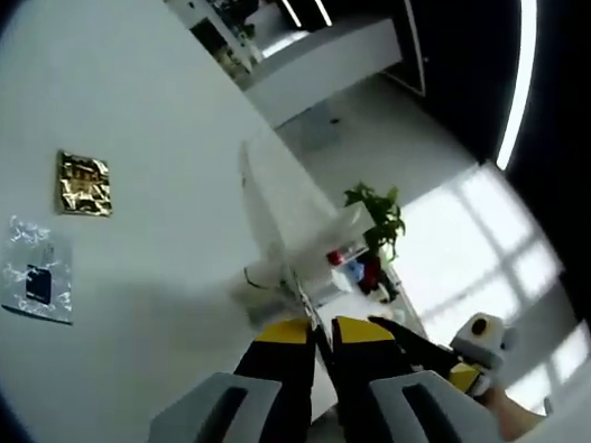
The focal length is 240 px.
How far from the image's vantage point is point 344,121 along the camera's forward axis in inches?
122.60

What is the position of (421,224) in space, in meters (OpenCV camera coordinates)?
(1.300, 0.040, 2.226)

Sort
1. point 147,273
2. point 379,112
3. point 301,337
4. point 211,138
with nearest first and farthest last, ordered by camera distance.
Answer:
point 301,337
point 147,273
point 211,138
point 379,112

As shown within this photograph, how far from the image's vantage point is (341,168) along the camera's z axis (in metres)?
2.879

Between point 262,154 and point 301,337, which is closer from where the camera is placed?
point 301,337

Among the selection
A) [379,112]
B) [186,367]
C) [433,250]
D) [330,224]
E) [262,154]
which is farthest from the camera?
[379,112]

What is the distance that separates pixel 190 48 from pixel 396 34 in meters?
2.803

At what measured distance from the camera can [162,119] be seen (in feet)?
1.018

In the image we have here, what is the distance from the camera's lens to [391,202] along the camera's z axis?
1.089m

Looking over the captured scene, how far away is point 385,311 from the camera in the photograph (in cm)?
133.3

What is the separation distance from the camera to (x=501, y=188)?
6.178ft

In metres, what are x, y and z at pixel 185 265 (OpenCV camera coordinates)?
(-0.117, 0.046, 0.230)

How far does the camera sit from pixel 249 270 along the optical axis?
0.881ft

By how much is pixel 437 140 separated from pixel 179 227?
3.054 m

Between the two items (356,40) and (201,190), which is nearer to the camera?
(201,190)

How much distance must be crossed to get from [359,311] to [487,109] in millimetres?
2891

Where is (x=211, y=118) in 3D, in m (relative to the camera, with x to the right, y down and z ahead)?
(-0.204, -0.241, 0.501)

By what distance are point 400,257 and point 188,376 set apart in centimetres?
237.5

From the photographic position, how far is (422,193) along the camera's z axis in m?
2.327

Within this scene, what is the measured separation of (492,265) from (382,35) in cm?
290.3

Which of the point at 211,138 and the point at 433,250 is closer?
the point at 211,138

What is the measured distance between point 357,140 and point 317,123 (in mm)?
721

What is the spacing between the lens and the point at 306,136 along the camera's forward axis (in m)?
3.294
